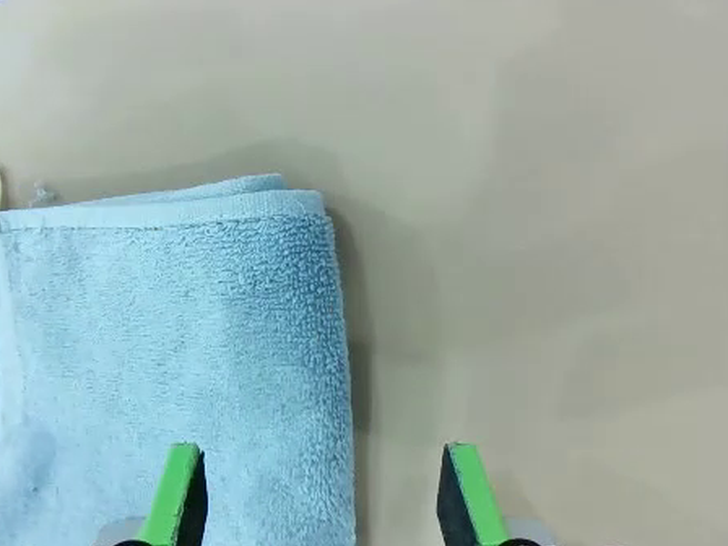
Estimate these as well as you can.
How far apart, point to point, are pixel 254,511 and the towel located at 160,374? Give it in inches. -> My estimate is 2.2 in.
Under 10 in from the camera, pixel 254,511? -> Yes
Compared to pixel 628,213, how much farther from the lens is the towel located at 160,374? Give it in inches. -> The towel located at 160,374 sits 1.3 in further back.
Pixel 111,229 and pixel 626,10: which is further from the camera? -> Pixel 111,229 is the more distant one.
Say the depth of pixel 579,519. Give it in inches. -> It's roughly 6.6 in from the lens.
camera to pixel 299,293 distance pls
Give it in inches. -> That's 6.5 in.
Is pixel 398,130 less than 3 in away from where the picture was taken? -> No
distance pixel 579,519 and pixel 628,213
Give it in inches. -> Around 3.7 in, point to point.
